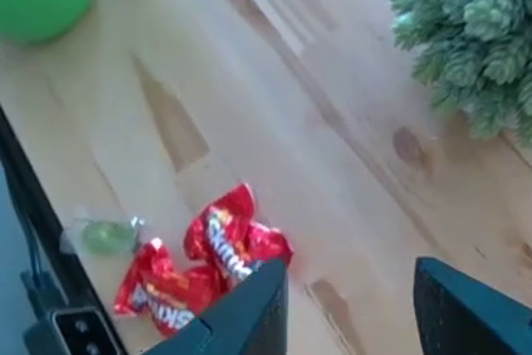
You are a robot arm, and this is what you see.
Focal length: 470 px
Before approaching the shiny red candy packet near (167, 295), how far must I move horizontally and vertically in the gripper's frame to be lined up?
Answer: left 4.3 in, down 4.6 in
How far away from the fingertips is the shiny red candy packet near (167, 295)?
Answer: 9.4 in
